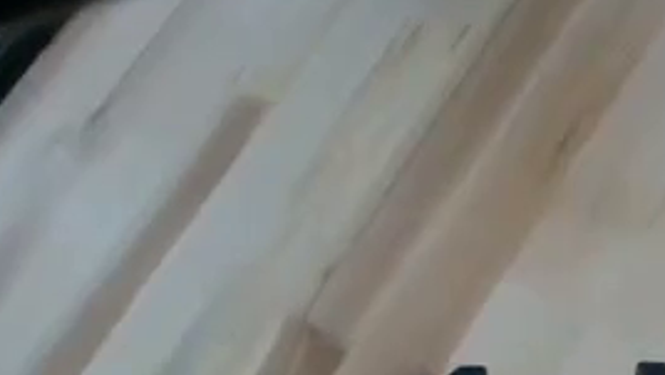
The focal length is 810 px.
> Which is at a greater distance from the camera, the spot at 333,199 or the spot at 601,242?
The spot at 333,199 is more distant.
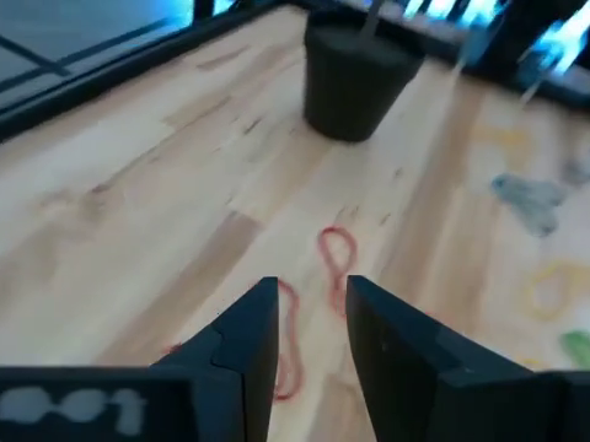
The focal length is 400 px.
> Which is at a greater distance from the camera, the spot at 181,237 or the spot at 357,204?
The spot at 357,204 is more distant.
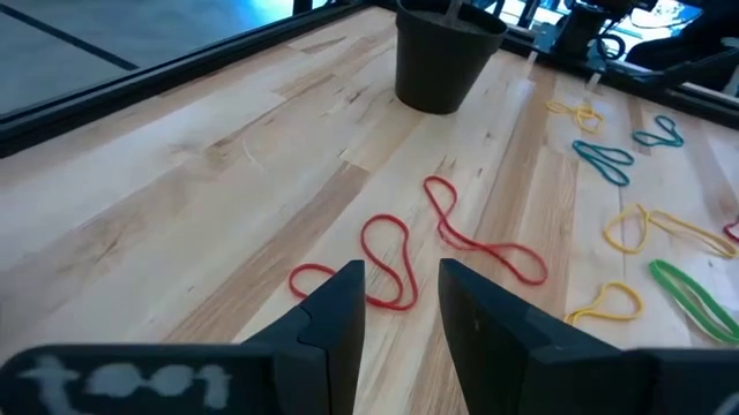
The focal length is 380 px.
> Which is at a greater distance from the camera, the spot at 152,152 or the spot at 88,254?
The spot at 152,152 is more distant.
